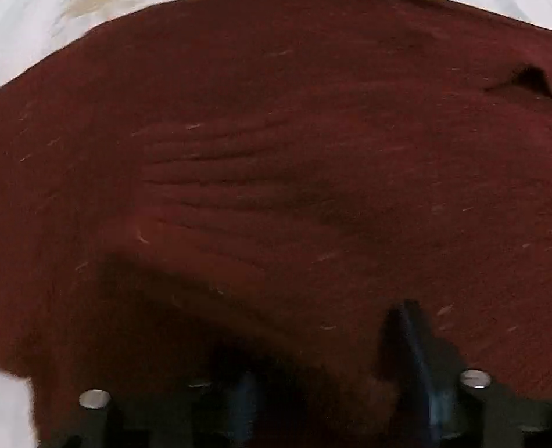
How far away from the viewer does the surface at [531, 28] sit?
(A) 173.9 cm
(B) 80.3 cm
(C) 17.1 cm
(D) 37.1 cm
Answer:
C
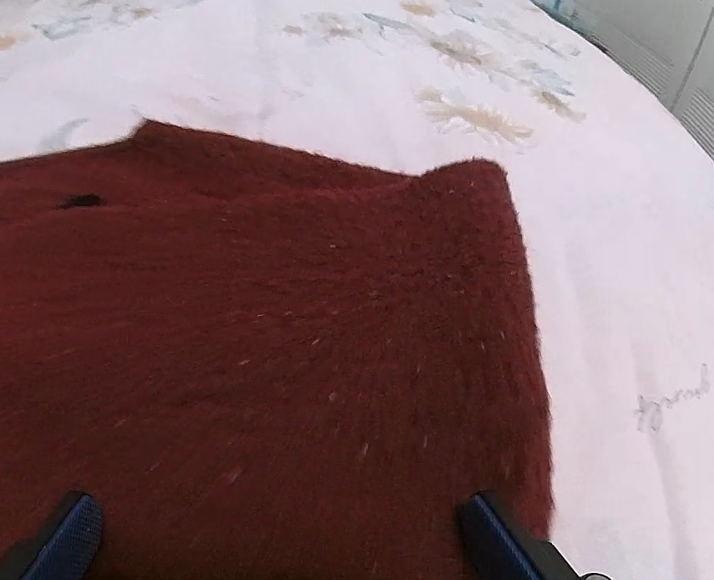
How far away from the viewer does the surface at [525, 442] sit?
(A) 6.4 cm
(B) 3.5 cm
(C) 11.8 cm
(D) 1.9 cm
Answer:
C
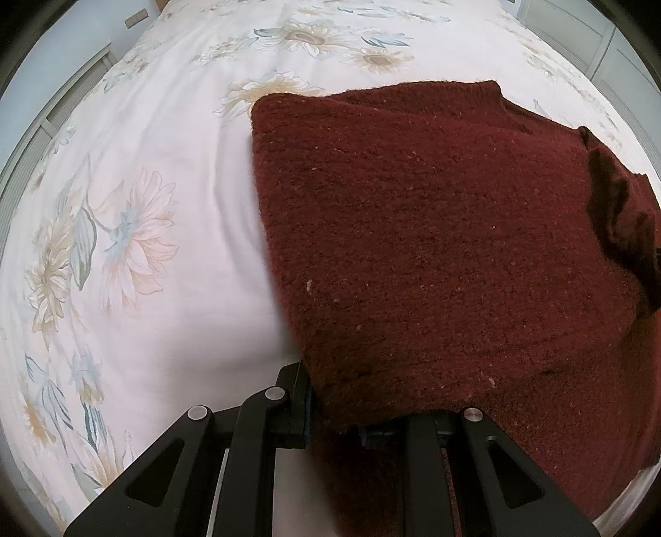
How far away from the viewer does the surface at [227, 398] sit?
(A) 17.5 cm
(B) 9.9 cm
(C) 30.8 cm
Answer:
B
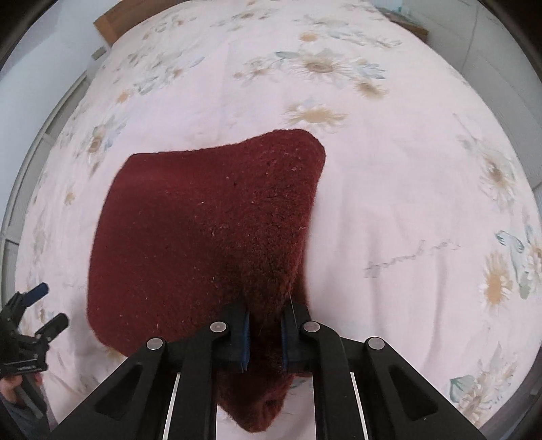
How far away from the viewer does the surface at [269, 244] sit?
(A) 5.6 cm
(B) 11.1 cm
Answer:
B
